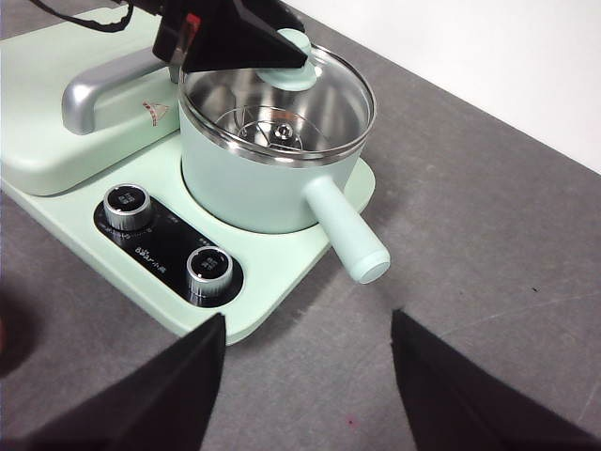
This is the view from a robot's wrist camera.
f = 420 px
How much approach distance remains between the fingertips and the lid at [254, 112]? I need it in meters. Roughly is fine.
0.29

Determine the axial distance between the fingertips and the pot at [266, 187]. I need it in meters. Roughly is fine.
0.20

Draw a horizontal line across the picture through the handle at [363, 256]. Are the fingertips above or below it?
below

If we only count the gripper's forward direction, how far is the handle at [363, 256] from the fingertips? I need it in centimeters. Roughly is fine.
15

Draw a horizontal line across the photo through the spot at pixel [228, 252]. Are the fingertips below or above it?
below

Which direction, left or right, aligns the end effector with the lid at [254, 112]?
left

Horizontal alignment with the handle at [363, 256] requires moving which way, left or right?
right

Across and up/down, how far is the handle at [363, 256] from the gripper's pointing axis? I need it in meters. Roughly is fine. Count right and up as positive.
0.04, -0.05

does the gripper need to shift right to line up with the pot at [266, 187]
no

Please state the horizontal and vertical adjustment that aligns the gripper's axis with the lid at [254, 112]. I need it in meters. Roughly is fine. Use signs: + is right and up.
-0.05, 0.03

